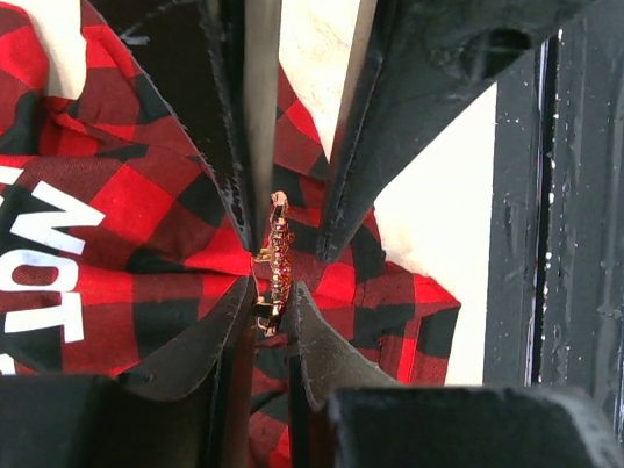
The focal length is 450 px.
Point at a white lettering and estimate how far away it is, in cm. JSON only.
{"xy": [36, 227], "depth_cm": 23.5}
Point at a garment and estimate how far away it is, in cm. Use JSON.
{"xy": [77, 242], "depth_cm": 24.9}
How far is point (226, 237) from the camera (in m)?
0.275
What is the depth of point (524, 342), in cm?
33.4
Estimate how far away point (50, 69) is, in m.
0.297
